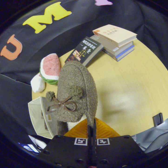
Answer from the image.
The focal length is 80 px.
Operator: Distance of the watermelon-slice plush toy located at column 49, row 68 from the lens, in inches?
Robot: 19 inches
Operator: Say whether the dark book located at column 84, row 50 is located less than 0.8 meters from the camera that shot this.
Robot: yes
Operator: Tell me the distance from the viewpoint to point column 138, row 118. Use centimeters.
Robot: 24 centimeters
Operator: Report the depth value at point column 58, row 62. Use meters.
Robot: 0.55 meters
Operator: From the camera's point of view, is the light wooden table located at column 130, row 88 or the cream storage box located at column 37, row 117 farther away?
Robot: the cream storage box
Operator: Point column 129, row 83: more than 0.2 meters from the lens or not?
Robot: yes
